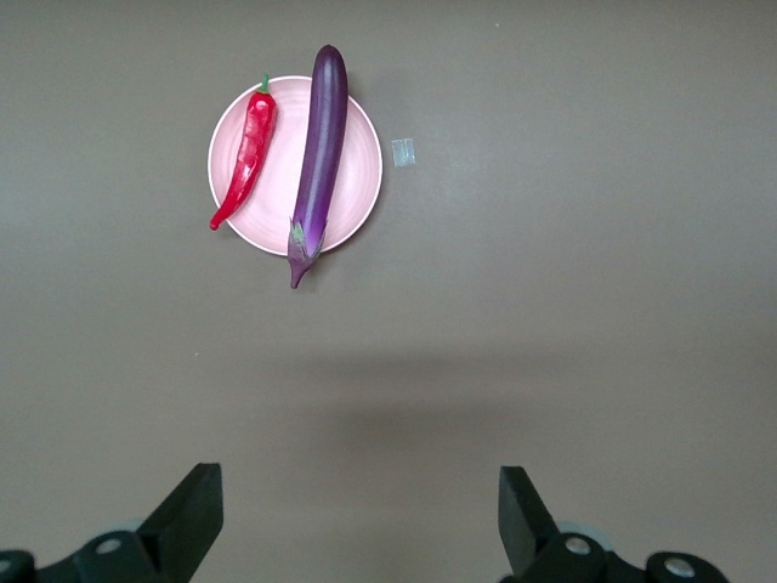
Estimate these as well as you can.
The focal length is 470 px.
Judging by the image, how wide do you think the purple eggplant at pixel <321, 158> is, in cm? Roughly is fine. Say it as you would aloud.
four centimetres
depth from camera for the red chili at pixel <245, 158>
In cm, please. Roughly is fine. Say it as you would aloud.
fifty-three centimetres
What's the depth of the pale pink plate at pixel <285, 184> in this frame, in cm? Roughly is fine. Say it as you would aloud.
fifty-five centimetres
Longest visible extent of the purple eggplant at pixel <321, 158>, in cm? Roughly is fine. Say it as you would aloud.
twenty-four centimetres
